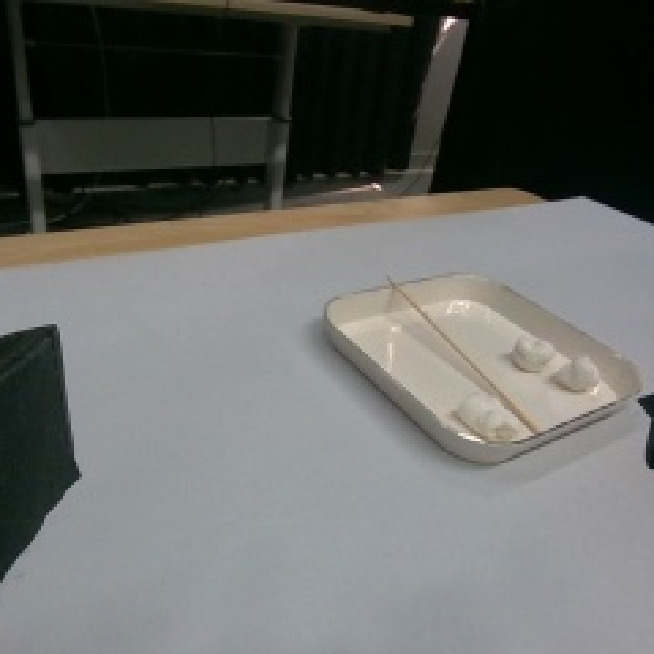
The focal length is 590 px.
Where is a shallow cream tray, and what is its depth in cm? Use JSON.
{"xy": [380, 333], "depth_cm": 37.9}
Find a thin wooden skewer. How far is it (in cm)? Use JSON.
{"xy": [508, 401], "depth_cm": 33.1}
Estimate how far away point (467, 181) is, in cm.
145.4
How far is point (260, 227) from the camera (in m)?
0.56
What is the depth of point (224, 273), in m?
0.43
